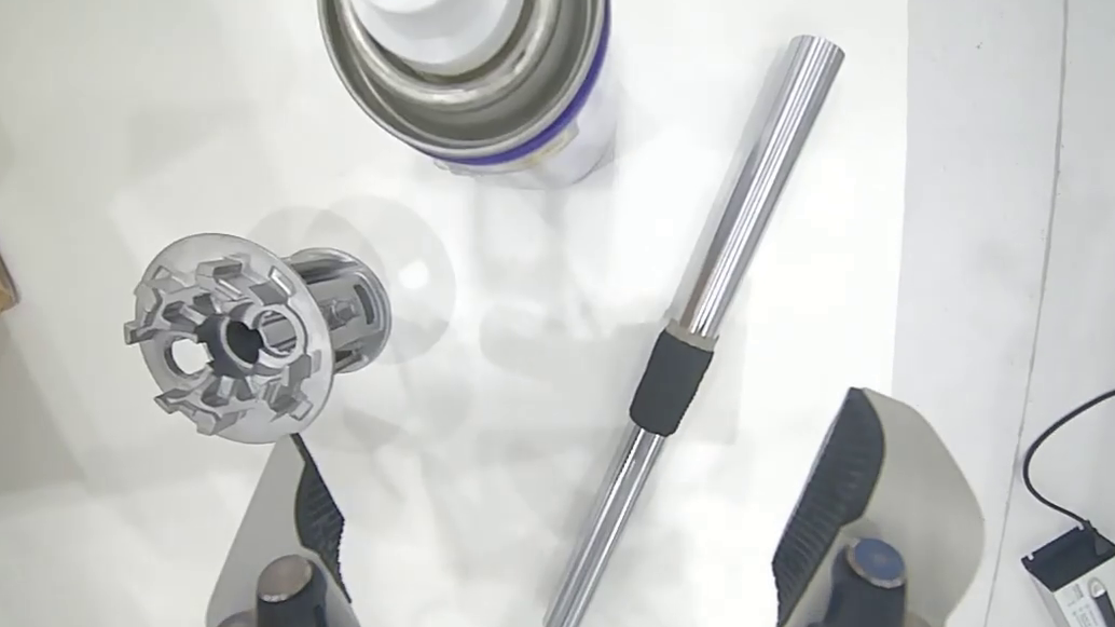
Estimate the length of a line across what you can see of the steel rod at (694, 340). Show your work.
Actual size ≈ 1.8 cm
Opposite edges: (664, 327), (714, 349)
Apparent size = √((714 − 664)² + (349 − 327)²) = 55 px
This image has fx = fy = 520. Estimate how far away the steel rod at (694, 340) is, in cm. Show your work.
Distance from the camera = focal length × actual size / apparent size = 520 × 1.8 / 55 = 17.0 cm
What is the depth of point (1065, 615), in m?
0.810
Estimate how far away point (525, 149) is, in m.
0.090
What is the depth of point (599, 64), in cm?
8.6
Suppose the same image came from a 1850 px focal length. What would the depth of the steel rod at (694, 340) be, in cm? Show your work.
Distance from the camera = focal length × actual size / apparent size = 1850 × 1.8 / 55 = 60.5 cm
